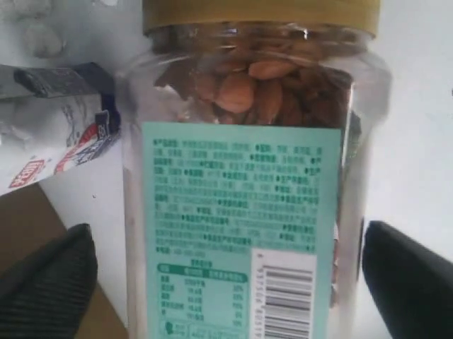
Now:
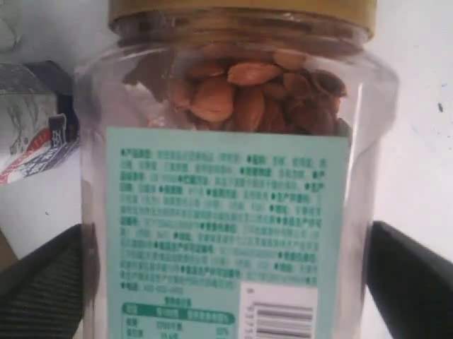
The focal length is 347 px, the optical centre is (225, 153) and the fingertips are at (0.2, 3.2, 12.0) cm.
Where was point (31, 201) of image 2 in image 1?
[80, 186]
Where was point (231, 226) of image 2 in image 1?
[244, 203]
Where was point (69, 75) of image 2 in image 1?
[111, 76]
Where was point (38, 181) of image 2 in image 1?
[87, 169]
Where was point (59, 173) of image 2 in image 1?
[104, 162]
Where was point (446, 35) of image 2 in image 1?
out of view
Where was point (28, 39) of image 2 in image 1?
[73, 44]
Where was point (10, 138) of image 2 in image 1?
[65, 132]
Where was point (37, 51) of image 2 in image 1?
[81, 55]
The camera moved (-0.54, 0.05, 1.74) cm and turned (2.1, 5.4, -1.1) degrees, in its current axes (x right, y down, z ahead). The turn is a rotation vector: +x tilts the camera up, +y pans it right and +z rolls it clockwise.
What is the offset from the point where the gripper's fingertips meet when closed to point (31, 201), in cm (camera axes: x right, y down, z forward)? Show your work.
Same point in image 1: (80, 186)
Lens distortion: small
Corrected for the turn = (80, 186) rotated by (-2.1, -5.4, 1.1) degrees = (38, 197)
Parallax in x = 38 − 31 = 7 px, too small to triangulate
Depth by eye ≈ 19.1 cm
Right of the camera ≈ -10.5 cm
Down from the camera ≈ 2.6 cm
From the fingertips = (right, down, depth) − fingertips = (-10.5, 2.6, 19.1) − (0.2, 3.2, 12.0) = (-10.7, -0.6, 7.1) cm
If I closed now, would that point be between the fingertips? no
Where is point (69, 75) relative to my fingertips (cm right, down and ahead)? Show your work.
Same point in image 1: (111, 76)
Lens distortion: small
Corrected for the turn = (111, 76) rotated by (-2.1, -5.4, 1.1) degrees = (76, 84)
Parallax in y = 84 − 75 = 9 px, too small to triangulate
Depth by eye ≈ 17.1 cm
Right of the camera = (x − centre x) × depth / focal length = (69 − 225) × 17.1 / 347 = -7.7 cm
Down from the camera = (y − centre y) × depth / focal length = (75 − 153) × 17.1 / 347 = -3.8 cm
From the fingertips = (right, down, depth) − fingertips = (-7.7, -3.8, 17.1) − (0.2, 3.2, 12.0) = (-7.9, -7.0, 5.1) cm
If I closed now, would that point be between the fingertips? no
